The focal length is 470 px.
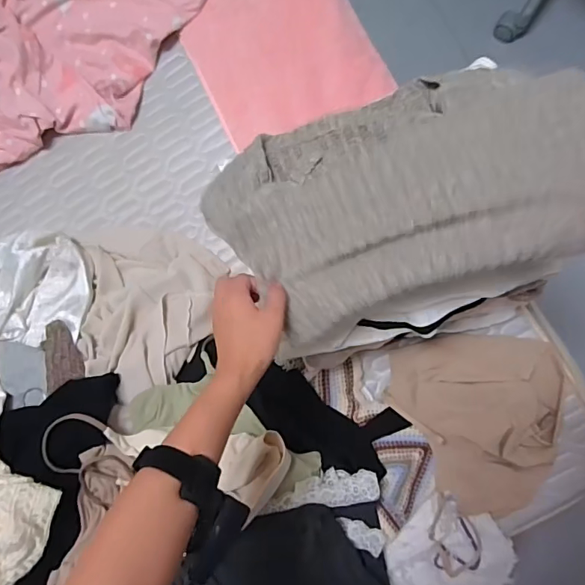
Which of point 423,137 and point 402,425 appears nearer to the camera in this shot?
point 423,137

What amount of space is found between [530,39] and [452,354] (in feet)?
3.399

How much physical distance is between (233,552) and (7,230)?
660 millimetres

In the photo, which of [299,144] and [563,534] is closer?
[299,144]

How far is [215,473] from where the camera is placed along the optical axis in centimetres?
37.5

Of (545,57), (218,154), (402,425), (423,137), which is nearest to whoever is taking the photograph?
(423,137)

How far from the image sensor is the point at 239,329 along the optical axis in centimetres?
44.3

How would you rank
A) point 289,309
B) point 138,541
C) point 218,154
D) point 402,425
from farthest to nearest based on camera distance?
1. point 218,154
2. point 402,425
3. point 289,309
4. point 138,541

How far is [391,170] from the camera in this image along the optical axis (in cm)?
43.0

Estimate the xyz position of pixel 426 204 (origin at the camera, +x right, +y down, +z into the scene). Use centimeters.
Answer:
(11.5, -7.6, 42.6)

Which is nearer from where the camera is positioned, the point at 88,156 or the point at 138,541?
the point at 138,541

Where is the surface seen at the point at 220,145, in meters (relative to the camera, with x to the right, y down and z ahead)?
(-0.129, -0.255, 0.813)

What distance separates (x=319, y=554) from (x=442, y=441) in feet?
0.775

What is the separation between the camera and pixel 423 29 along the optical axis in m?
1.455

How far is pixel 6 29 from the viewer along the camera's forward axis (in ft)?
2.581

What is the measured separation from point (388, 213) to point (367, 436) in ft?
1.274

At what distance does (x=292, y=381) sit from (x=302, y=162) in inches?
13.15

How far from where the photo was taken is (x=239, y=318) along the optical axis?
0.449 meters

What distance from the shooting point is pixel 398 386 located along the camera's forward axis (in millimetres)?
744

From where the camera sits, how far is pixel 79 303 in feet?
2.490

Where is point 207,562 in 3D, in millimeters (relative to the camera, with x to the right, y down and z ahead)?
(-70, 219, 369)

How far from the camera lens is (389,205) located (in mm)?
435

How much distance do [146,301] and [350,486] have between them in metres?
0.409
